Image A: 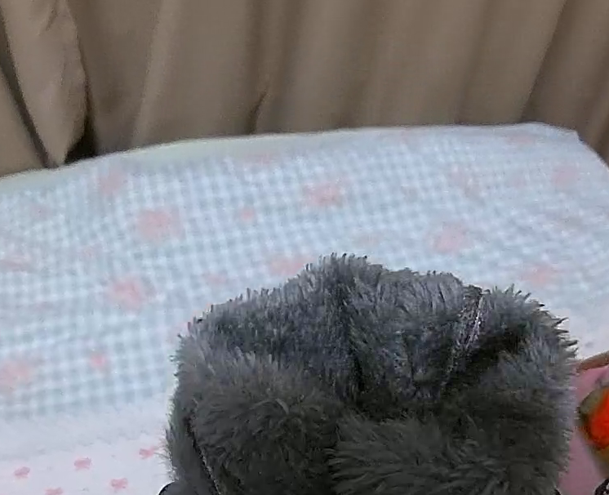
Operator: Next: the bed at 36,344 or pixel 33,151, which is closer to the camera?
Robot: the bed at 36,344
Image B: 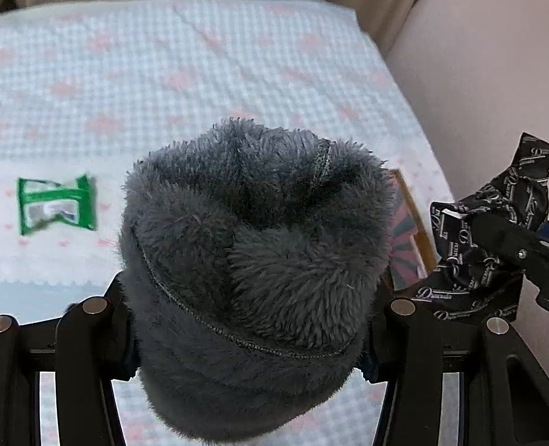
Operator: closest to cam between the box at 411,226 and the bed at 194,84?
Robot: the box
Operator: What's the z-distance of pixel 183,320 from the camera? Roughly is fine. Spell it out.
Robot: seven centimetres
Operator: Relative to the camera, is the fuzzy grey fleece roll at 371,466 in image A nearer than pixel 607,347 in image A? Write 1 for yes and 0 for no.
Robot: 1
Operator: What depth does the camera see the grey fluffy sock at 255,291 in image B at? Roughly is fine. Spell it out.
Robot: seven centimetres
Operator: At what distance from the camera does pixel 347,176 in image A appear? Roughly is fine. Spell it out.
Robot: sixty-five centimetres
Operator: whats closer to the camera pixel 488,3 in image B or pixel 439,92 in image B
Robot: pixel 488,3 in image B
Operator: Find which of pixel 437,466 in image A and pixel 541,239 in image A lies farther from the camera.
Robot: pixel 541,239 in image A
